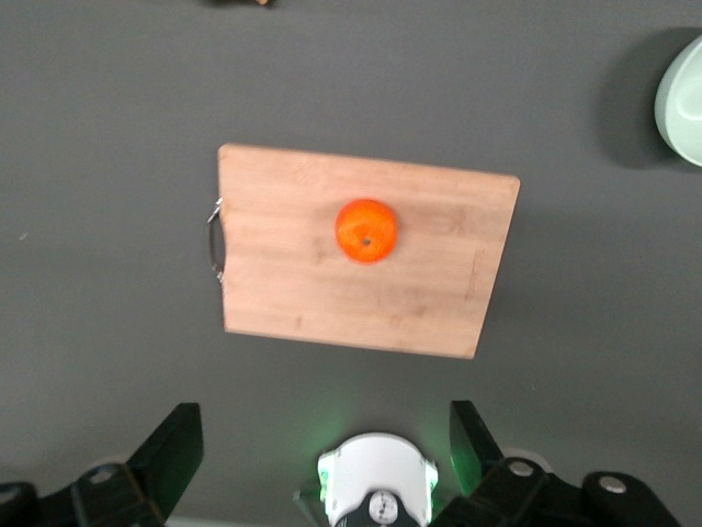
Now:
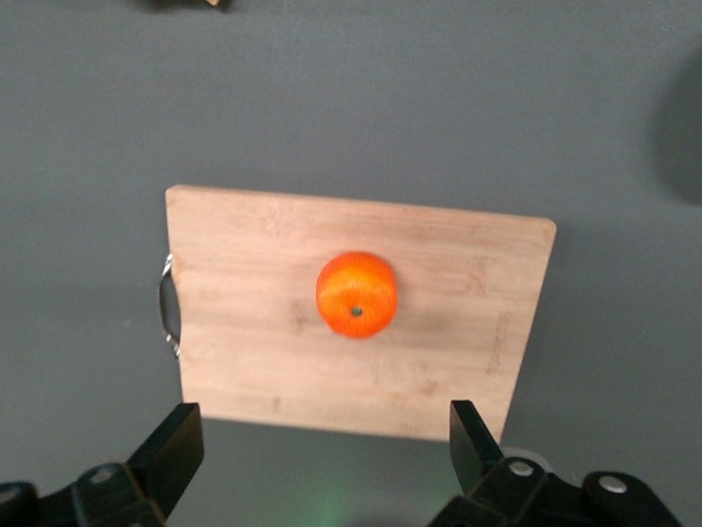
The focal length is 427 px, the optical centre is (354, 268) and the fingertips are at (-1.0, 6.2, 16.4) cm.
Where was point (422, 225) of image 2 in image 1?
[417, 179]
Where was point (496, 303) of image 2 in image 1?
[473, 242]
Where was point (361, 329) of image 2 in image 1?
[369, 256]
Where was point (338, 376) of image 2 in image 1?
[349, 299]
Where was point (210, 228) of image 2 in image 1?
[252, 179]
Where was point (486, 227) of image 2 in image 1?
[466, 182]
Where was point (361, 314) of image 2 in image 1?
[370, 244]
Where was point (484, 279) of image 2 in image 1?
[464, 223]
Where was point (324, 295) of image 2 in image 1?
[341, 230]
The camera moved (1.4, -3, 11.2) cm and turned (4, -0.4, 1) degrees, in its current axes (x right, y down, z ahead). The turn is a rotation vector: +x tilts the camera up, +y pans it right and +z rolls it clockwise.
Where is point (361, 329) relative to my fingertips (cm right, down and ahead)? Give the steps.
Same point in image 1: (369, 256)
Lens distortion: small
With the camera's turn undone = (369, 256) rotated by (-4, 0.4, -1) degrees = (372, 286)
Shift in y = 286 - 329 = -43 px
Pixels from centre = 286 - 268 = 18 px
Depth = (focal length * move down - pixels from centre * move ahead) / shift = (427 * (-3) - 18 * 11.2) / (-43) = (-1281 - 201.6) / (-43) = -1482.6 / (-43) = 34.5 cm
Right of the camera = (x - centre x) * depth / focal length = (361 - 354) * 34.5 / 427 = 0.6 cm
Down from the camera = (y - centre y) * depth / focal length = (329 - 268) * 34.5 / 427 = 4.9 cm
Offset = (right, down, depth) - fingertips = (0.6, 4.9, 34.5) - (-1.0, 6.2, 16.4) = (1.6, -1.3, 18.1) cm
Between the fingers? no
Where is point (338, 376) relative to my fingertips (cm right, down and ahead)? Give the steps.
Same point in image 1: (349, 299)
Lens distortion: small
With the camera's turn undone = (349, 299) rotated by (-4, 0.4, -1) degrees = (353, 329)
Shift in y = 329 - 376 = -47 px
Pixels from centre = 329 - 268 = 61 px
Depth = (focal length * move down - pixels from centre * move ahead) / shift = (427 * (-3) - 61 * 11.2) / (-47) = (-1281 - 683.2) / (-47) = -1964.2 / (-47) = 41.8 cm
Right of the camera = (x - centre x) * depth / focal length = (338 - 354) * 41.8 / 427 = -1.6 cm
Down from the camera = (y - centre y) * depth / focal length = (376 - 268) * 41.8 / 427 = 10.6 cm
Offset = (right, down, depth) - fingertips = (-1.6, 10.6, 41.8) - (-1.0, 6.2, 16.4) = (-0.6, 4.4, 25.4) cm
Between the fingers? no
